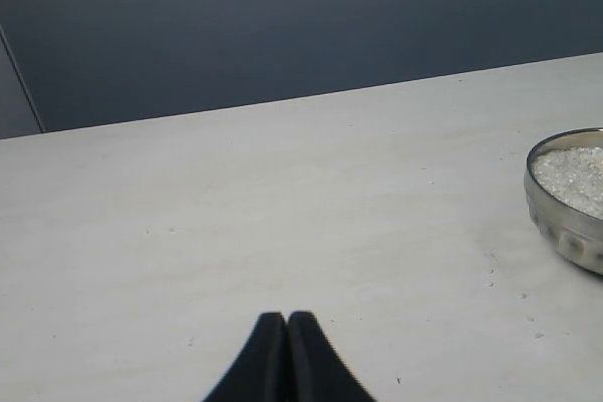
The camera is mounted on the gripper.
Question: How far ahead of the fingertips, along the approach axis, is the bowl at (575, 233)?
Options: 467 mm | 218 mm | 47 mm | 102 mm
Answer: 218 mm

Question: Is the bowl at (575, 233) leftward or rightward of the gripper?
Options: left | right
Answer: right

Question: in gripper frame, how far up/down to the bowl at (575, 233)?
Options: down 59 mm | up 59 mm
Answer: down 59 mm

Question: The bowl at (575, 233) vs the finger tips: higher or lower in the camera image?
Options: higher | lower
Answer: higher

